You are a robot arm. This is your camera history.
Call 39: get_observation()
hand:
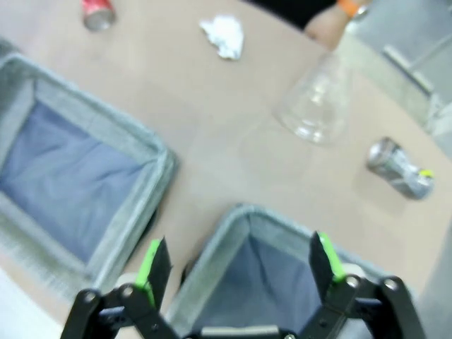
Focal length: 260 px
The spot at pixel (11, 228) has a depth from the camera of 10.7 inches.
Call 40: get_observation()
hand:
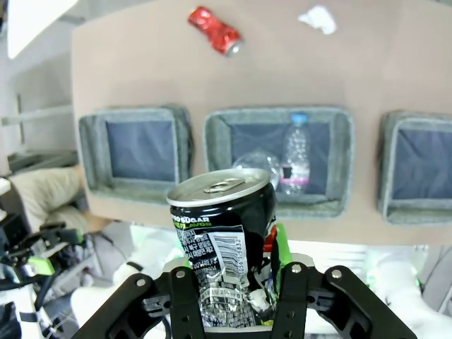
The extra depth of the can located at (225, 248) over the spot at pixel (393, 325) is 1.7 inches.
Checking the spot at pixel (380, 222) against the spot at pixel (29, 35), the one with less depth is the spot at pixel (380, 222).
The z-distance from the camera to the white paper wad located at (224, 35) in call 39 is 12.6 inches.
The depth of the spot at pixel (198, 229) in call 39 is 12.5 inches.
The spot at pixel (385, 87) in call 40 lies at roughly 17.5 inches from the camera.
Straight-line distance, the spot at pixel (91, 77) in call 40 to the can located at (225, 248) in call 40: 27.8 inches.
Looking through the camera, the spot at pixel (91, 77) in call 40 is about 24.6 inches away.
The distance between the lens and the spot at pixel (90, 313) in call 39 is 3.1 inches.
